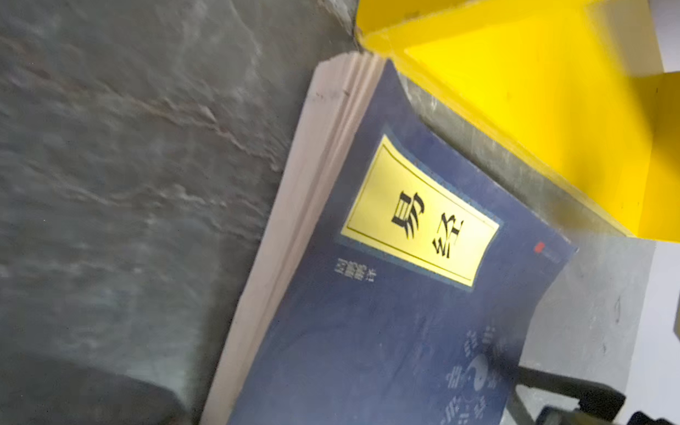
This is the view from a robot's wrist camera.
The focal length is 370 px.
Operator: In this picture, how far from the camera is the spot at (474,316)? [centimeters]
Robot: 17.1
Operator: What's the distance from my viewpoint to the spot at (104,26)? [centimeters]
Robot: 8.1
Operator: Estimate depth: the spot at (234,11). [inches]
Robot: 3.9
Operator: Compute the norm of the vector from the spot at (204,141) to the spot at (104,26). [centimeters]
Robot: 2.8
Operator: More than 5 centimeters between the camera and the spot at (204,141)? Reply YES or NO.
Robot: YES
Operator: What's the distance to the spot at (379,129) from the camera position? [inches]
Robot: 4.3
